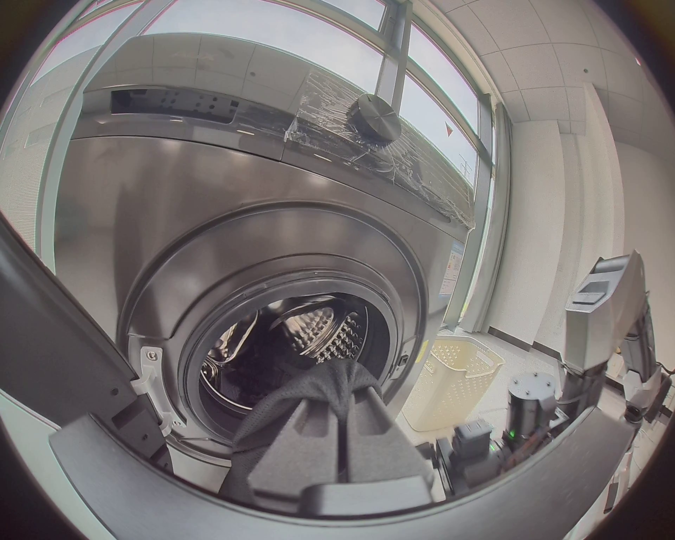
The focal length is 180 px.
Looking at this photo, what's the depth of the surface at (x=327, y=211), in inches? 6.7in
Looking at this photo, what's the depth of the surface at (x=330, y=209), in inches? 6.8in
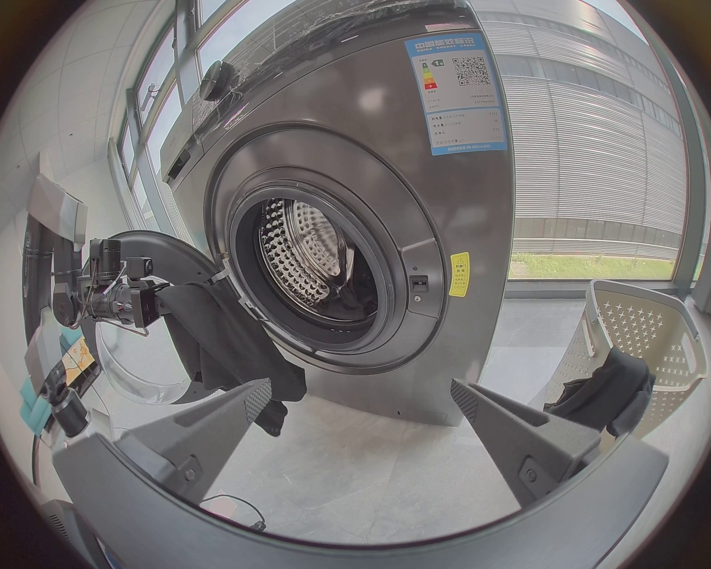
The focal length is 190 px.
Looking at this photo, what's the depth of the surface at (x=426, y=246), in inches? 7.7in
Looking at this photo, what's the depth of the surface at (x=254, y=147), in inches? 7.7in
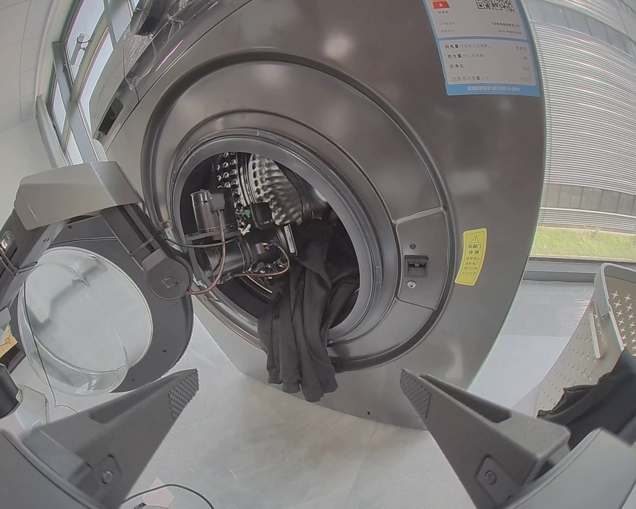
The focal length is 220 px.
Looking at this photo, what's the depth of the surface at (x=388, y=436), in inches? 15.8in
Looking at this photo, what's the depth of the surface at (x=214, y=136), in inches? 7.6in
